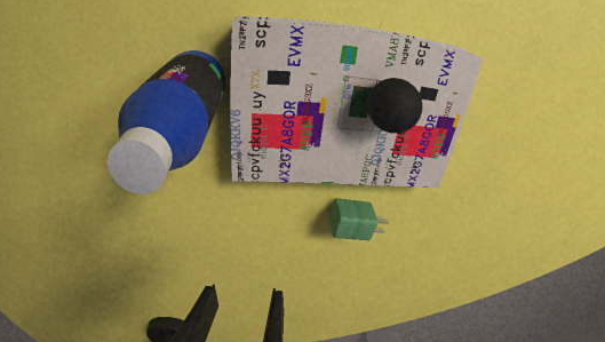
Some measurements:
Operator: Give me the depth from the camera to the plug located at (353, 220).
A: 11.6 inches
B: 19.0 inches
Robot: A
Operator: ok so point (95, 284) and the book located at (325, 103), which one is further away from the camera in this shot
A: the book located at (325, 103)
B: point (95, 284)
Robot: B
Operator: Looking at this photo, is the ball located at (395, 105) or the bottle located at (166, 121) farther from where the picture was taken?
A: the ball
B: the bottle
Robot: A
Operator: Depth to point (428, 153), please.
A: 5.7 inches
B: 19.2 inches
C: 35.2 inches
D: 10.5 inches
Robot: D
